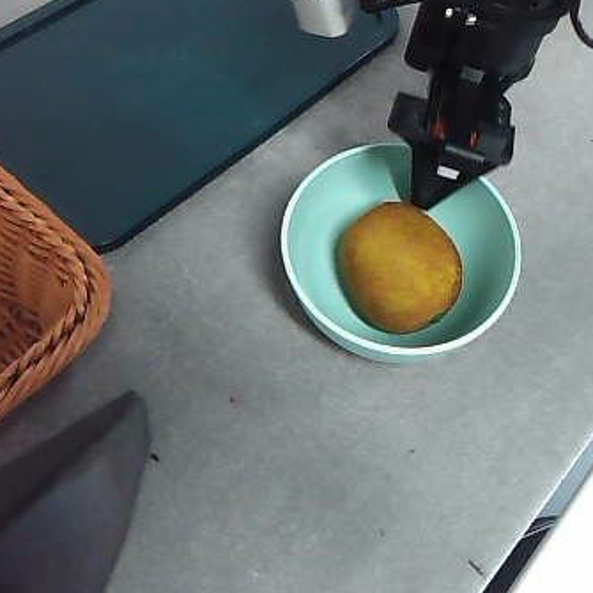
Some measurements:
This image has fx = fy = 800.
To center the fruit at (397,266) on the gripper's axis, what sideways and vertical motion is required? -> Left 0.9cm, then down 9.5cm.
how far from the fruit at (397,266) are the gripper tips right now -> 28.4cm.
